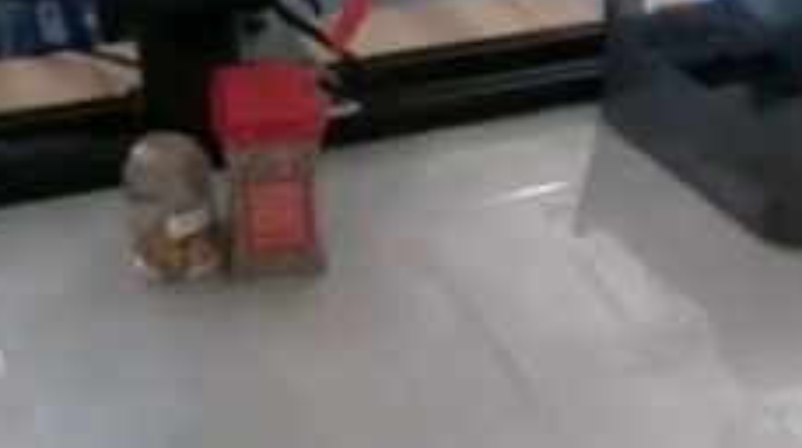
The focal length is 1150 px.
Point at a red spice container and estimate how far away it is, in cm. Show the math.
Position in the image: (267, 106)
Opposite edges: (267, 64), (267, 271)
Size in the image = 271 − 64 = 207 px
Real size ≈ 9.3 cm
Depth = focal length × real size ÷ size in the image = 1150 × 9.3 ÷ 207 = 51.7 cm
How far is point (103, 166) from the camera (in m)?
0.609
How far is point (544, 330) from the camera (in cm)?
52.3
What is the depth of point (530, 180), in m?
0.631
